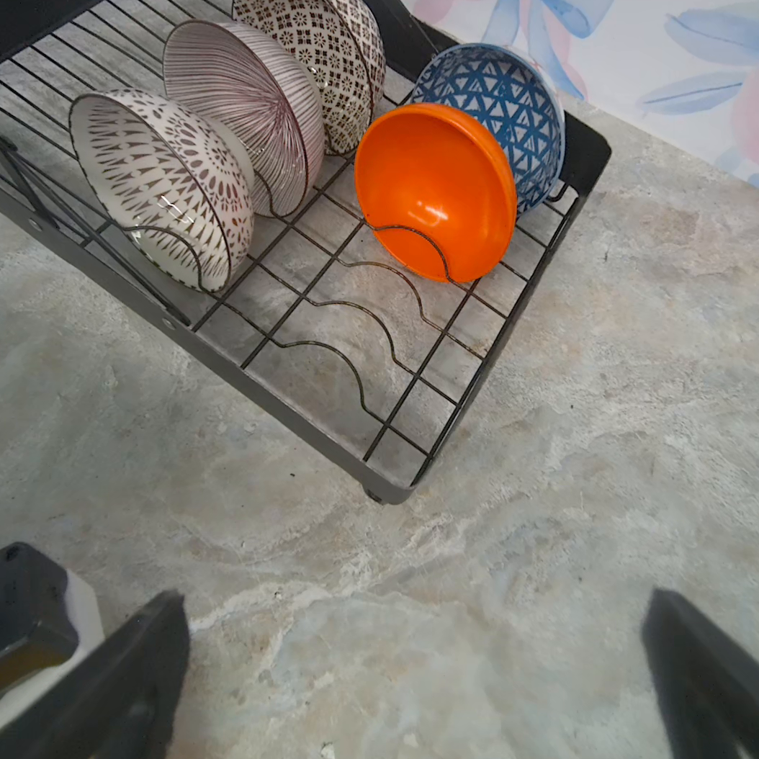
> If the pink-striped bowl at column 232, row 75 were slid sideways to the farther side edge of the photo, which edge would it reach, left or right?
right
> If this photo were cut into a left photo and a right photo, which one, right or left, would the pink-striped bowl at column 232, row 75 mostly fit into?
left
